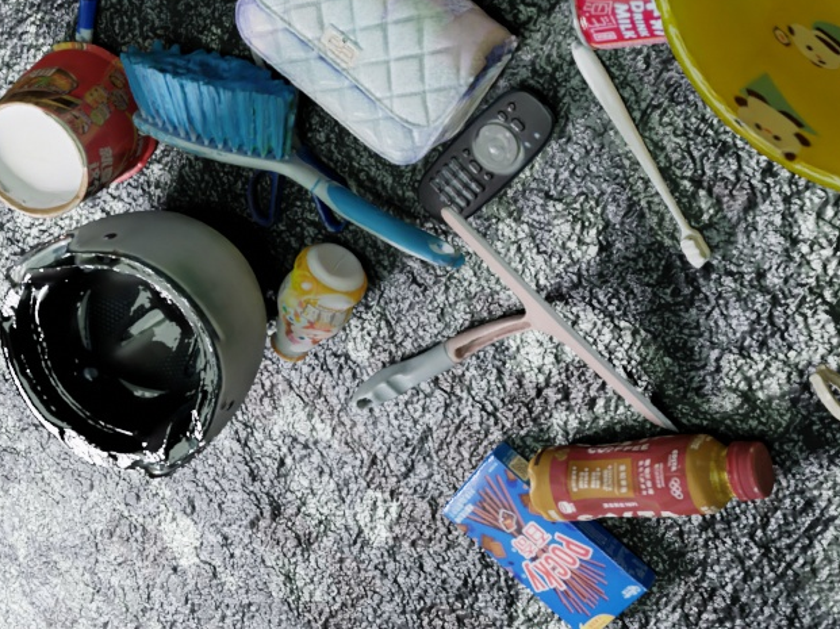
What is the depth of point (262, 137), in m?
0.96
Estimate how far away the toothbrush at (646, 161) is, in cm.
86.2
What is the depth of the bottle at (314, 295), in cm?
103.5
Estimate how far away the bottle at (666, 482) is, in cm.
92.3
